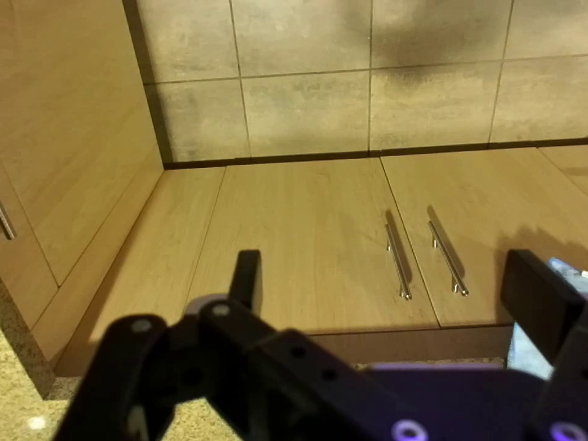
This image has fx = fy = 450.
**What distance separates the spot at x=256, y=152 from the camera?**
1.319 m

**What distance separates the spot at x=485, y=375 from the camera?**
0.094 m

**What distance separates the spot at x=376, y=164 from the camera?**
1.173 m

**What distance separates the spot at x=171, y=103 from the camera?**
1.246 m

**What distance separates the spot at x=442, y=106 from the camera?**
1.235 m

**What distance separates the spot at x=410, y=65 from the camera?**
1.177 m

